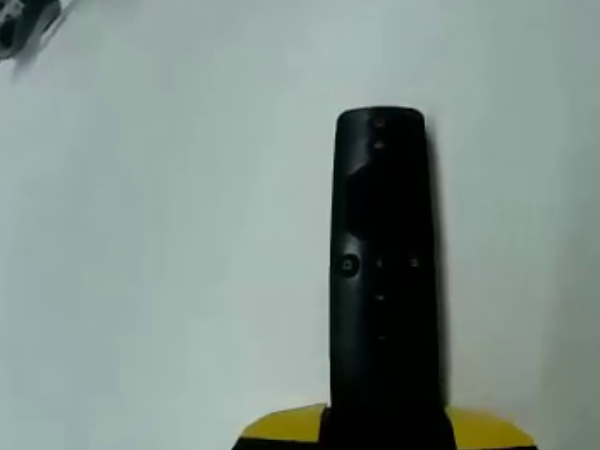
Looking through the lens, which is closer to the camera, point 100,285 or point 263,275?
point 263,275

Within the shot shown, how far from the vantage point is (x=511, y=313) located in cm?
11.6

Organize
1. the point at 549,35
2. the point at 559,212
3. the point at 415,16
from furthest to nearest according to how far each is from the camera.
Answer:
the point at 415,16, the point at 549,35, the point at 559,212

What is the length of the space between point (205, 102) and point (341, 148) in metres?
0.113

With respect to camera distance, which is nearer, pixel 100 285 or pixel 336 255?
pixel 336 255

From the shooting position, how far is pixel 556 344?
0.105m

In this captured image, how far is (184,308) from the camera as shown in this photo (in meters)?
0.167

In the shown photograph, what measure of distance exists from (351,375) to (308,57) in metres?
0.162

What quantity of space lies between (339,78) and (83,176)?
0.638 feet

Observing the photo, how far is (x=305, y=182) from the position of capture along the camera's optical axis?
0.534ft

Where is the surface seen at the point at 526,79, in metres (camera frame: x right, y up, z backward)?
(0.105, 0.072, -0.139)

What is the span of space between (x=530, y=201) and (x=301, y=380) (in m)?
0.118

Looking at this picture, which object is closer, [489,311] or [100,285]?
[489,311]

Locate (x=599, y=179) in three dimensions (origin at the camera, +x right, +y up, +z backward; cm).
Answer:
(12.3, 2.0, -11.3)

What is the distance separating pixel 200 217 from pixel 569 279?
6.65 inches

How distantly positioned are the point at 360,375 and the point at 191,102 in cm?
18.1

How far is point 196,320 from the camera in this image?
0.163 metres

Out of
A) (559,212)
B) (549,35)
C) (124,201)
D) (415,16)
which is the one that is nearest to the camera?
(559,212)

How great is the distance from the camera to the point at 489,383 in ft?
0.364

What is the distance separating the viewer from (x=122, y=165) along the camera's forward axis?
21.6 centimetres

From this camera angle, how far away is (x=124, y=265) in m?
0.190

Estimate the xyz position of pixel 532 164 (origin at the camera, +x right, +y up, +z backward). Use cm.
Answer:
(9.6, 2.6, -12.8)

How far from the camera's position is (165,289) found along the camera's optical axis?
17.5 centimetres
